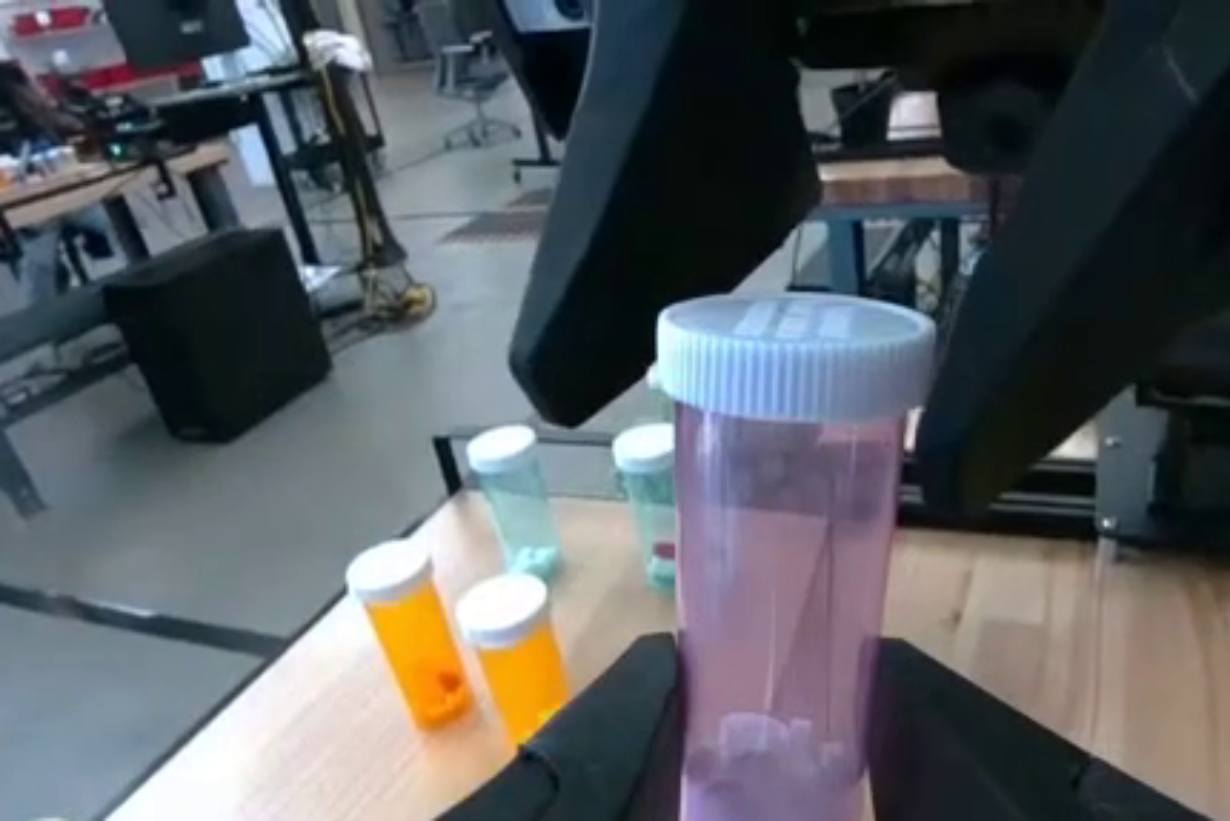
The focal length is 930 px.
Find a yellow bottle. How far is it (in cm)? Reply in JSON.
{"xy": [504, 610], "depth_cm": 26.2}
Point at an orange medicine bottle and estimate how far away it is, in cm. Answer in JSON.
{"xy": [390, 573], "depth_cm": 29.1}
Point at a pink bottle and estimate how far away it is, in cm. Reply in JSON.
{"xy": [796, 370], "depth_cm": 8.0}
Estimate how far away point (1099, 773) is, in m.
0.07
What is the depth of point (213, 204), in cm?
364.1
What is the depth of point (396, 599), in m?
0.29
